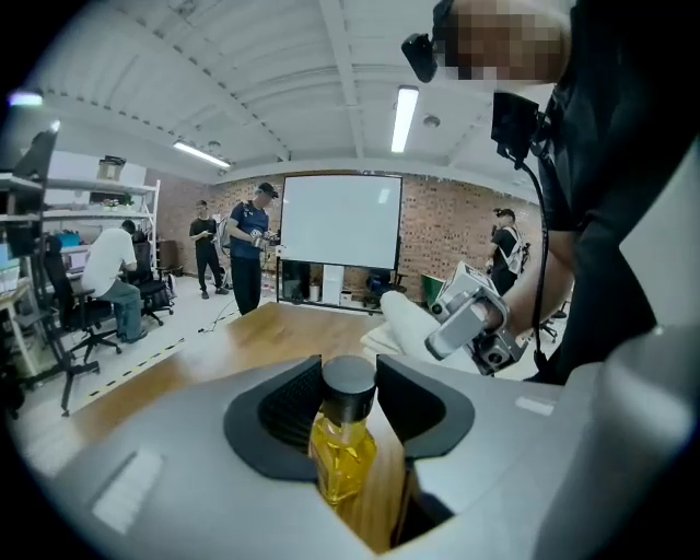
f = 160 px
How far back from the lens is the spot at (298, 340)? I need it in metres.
0.45 m
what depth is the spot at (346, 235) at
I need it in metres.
1.56 m
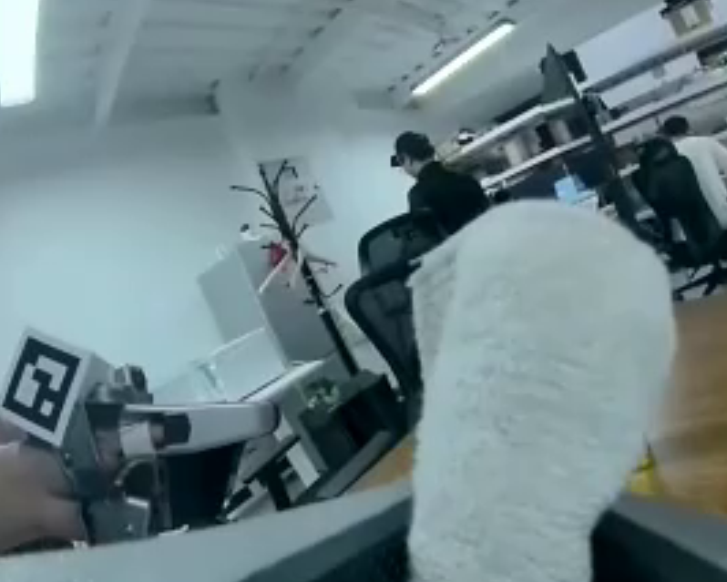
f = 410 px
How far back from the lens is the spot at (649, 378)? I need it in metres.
0.07 m
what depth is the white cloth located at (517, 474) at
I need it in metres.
0.07 m
